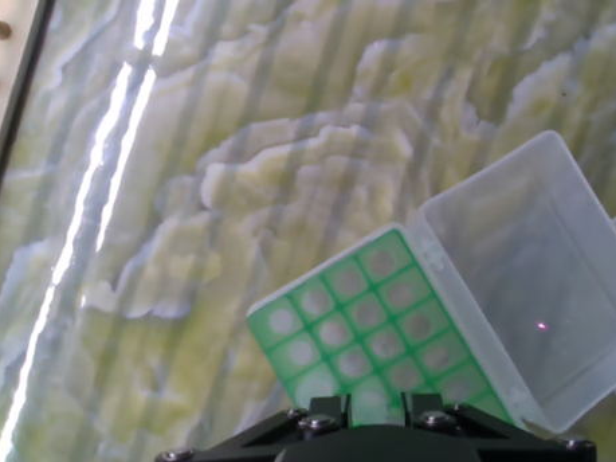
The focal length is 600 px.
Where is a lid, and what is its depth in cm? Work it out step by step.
Pixel: (564, 308)
Endpoints: (475, 175), (607, 393)
Span in the image = √((607 - 475)² + (393 - 175)²) = 255 px
Real span ≈ 16.4 cm
Distance from the camera = focal length × real span / span in the image = 600 × 16.4 / 255 = 38.6 cm
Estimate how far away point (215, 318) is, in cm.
42.1
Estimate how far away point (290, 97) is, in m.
0.415
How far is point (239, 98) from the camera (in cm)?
41.7
